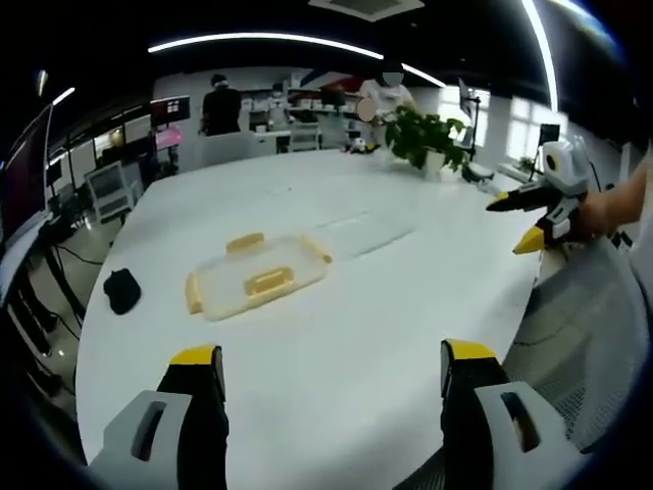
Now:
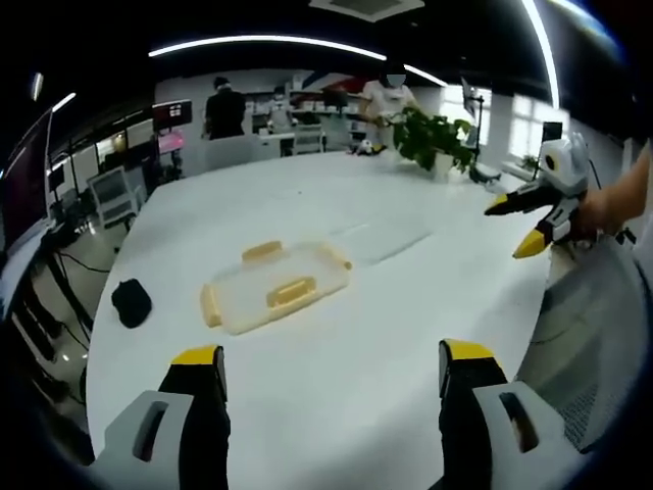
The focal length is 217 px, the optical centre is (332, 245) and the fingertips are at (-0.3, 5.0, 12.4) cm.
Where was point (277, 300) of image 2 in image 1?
[254, 289]
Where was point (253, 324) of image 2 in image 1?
[232, 311]
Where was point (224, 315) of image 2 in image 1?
[206, 303]
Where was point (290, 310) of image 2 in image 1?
[267, 299]
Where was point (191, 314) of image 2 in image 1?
[176, 302]
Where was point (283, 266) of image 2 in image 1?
[264, 258]
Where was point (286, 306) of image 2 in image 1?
[263, 295]
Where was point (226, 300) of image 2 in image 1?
[208, 288]
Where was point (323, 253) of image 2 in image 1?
[305, 246]
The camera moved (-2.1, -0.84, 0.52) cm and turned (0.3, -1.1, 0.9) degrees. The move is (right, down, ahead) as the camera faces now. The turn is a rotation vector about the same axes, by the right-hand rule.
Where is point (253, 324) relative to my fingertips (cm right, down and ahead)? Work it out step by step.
Match in image 1: (232, 311)
Lens distortion: too large to triangulate
Depth ≈ 21.9 cm
Right of the camera ≈ -8.7 cm
Down from the camera ≈ 8.7 cm
Offset = (right, down, depth) - fingertips = (-8.7, 8.7, 21.9) - (-0.3, 5.0, 12.4) = (-8.4, 3.7, 9.5) cm
Between the fingers? no
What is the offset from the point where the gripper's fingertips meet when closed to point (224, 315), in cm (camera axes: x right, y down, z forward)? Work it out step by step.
Match in image 1: (206, 303)
Lens distortion: too large to triangulate
Depth ≈ 22.5 cm
Right of the camera ≈ -12.7 cm
Down from the camera ≈ 8.3 cm
Offset = (right, down, depth) - fingertips = (-12.7, 8.3, 22.5) - (-0.3, 5.0, 12.4) = (-12.4, 3.3, 10.1) cm
Between the fingers? no
